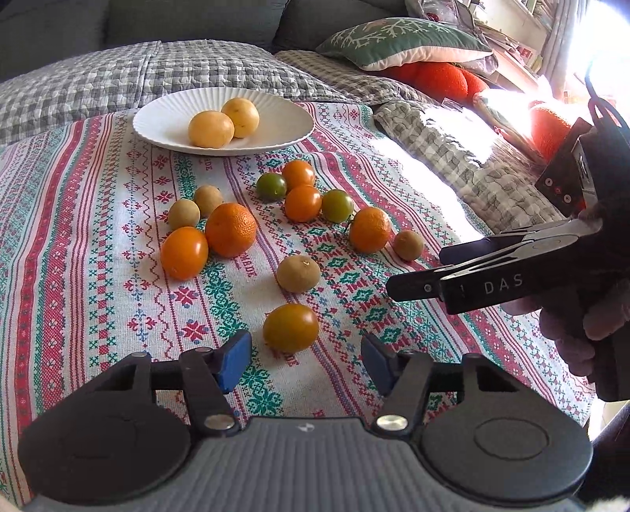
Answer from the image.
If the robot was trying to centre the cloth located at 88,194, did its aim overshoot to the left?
no
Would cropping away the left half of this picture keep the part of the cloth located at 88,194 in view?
no
